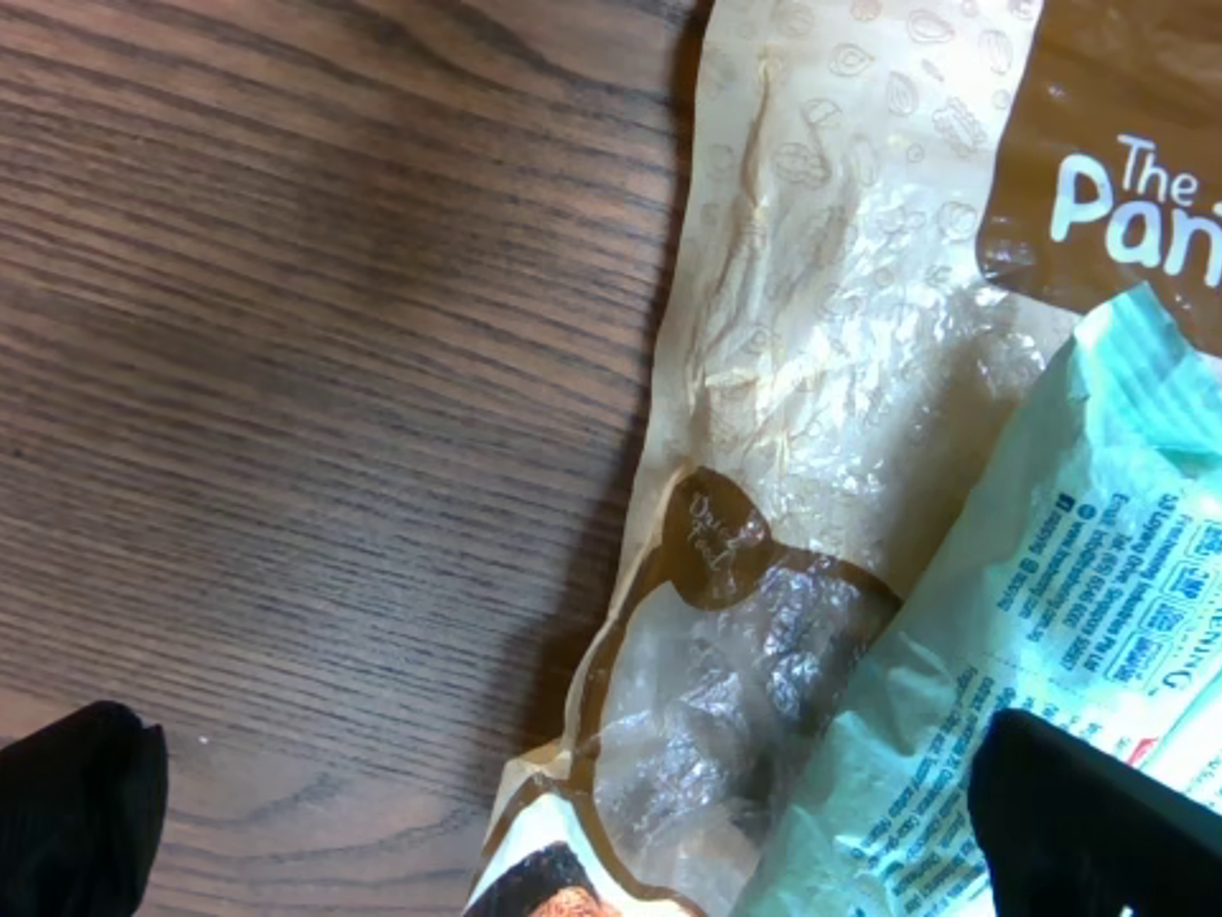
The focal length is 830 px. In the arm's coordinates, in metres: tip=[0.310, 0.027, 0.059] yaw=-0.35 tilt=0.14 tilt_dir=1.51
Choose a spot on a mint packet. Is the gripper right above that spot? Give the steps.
Mint packet: pixel (1154, 587)
Spot straight below the gripper: (554, 524)
Error right in the picture ≈ 0.068 m
Error up in the picture ≈ 0.021 m, after correcting for the viewing angle (in raw pixels, the point is below the landing spot)
Picture right, in the arm's axes = (cos(yaw), sin(yaw)) = (cos(-0.35), sin(-0.35)) = (0.939, -0.343)
Picture up, in the arm's axes = (-sin(yaw), cos(yaw)) = (0.343, 0.939)
Move = error right × picture right + error up × picture up = 0.068 × (0.939, -0.343) + 0.021 × (0.343, 0.939) = (0.071, -0.004) m
New position = tip + move = (0.310, 0.027) + (0.071, -0.004) = (0.381, 0.023) m
Length of the move = √(0.071² + (-0.004)²) = 0.071 m
Lined up (within 0.02 m)? 0.071 ≥ 0.02, so no
